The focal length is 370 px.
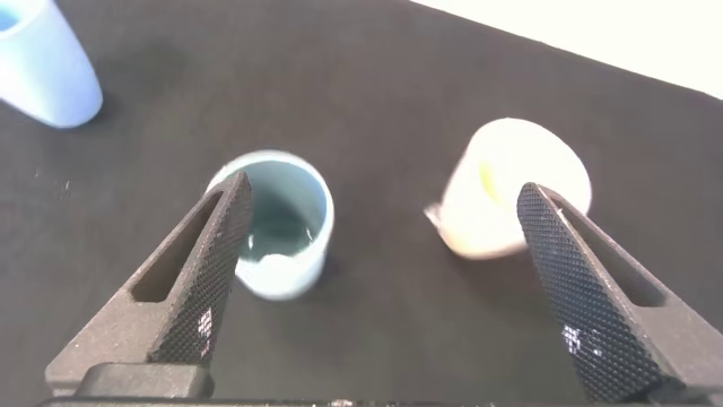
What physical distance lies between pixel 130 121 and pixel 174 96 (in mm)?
45

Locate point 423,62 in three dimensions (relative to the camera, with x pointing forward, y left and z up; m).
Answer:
(0.399, -0.070, 0.158)

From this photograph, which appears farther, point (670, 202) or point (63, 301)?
point (670, 202)

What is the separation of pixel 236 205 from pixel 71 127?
11.93 inches

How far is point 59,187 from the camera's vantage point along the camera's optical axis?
0.297 m

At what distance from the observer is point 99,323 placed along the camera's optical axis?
0.075 m

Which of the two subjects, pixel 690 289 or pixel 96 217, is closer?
pixel 96 217

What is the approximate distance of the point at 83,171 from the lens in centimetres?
30.4

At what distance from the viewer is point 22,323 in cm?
25.5

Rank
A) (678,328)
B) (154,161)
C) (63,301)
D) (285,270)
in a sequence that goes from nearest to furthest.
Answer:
(678,328) < (285,270) < (63,301) < (154,161)

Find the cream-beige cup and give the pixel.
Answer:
(496, 193)

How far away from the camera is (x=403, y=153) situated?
350 mm

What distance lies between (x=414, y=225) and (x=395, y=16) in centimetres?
25.9

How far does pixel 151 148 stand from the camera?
0.320 m

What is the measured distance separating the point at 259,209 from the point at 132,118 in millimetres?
167

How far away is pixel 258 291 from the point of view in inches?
10.45

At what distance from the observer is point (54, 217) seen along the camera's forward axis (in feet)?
0.941

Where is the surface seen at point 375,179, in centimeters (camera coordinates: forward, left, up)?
(33.5, -1.5, 2.6)

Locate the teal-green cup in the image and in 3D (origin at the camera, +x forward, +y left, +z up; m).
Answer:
[277, 231], at (0.301, 0.067, -0.019)
